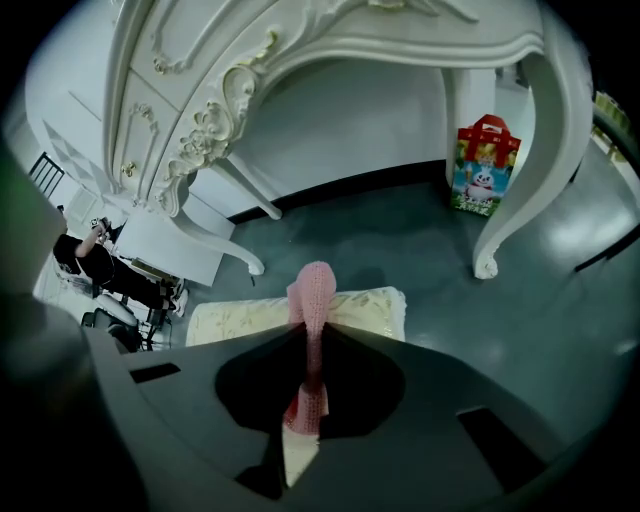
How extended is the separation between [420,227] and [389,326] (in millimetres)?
536

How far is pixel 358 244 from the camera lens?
0.61 meters

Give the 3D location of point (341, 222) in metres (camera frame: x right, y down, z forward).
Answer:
(0.110, -0.131, 0.695)

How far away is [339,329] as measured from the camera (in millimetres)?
89

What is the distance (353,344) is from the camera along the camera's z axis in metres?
0.07

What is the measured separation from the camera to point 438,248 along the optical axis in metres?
0.44

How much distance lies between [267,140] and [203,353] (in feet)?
2.38

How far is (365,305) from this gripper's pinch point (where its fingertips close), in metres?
0.04

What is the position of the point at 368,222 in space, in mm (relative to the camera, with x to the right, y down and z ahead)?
(216, -120, 625)

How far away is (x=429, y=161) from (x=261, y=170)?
76.9cm

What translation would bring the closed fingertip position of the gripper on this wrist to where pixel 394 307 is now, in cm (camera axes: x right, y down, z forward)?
(6.9, -0.6, 0.5)

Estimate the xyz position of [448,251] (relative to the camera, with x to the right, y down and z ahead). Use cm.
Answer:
(44.1, 0.4, 41.9)

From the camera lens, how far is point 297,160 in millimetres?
619

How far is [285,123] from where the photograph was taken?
1.526 ft

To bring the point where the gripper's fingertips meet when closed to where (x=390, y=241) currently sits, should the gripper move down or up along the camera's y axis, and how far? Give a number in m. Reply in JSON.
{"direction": "up", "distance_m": 0.087}

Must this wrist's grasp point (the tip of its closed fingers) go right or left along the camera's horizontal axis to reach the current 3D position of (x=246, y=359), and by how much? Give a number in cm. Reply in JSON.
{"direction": "left", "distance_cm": 2.3}

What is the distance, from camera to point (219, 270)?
107.3cm

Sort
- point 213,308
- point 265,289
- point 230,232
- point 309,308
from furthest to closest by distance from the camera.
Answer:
point 230,232 → point 265,289 → point 213,308 → point 309,308

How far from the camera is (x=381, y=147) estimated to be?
48.9cm

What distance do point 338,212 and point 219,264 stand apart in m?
1.03

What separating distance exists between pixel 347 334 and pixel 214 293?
1.24m

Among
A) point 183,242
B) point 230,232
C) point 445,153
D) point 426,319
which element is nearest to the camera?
point 426,319

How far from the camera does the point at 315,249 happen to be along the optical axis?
70.4cm

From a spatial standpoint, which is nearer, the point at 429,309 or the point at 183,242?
the point at 429,309

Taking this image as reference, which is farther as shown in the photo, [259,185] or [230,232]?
[230,232]

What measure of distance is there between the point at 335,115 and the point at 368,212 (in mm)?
407

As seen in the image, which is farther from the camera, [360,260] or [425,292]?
[360,260]
